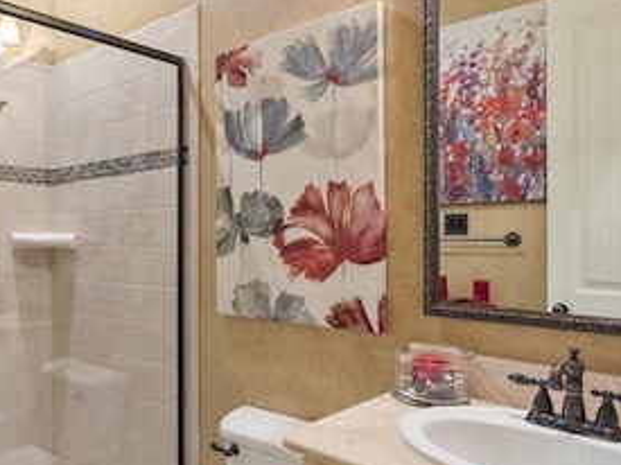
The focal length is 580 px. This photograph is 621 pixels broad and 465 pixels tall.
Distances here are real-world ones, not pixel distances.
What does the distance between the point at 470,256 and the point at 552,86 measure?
41cm

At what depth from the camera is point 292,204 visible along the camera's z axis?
68.8 inches

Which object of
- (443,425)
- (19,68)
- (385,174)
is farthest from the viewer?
(19,68)

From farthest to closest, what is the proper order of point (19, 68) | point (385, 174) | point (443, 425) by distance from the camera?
point (19, 68) > point (385, 174) > point (443, 425)

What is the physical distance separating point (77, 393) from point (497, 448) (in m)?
1.65

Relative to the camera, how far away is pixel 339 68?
1.67 meters

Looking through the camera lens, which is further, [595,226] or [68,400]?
[68,400]

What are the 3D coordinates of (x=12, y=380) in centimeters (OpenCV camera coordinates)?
(-123, 61, 214)

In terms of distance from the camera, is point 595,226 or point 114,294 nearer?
point 595,226

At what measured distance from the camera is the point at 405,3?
162 cm

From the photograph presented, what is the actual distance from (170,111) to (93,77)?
0.40m

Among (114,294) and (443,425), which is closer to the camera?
(443,425)

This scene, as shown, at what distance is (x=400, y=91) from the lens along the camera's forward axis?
161 cm

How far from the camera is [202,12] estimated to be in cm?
199

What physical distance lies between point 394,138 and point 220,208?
0.60m

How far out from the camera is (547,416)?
1.30 metres

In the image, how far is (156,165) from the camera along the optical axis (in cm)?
206

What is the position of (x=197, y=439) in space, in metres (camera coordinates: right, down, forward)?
(-0.41, 0.73, 1.98)

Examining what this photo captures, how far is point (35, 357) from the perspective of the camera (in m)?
2.22

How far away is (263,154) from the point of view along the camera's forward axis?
5.92ft

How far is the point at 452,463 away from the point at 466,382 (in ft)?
1.48

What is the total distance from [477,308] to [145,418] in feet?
4.17

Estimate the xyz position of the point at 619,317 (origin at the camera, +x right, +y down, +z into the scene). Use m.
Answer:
(0.59, 0.17, 1.38)
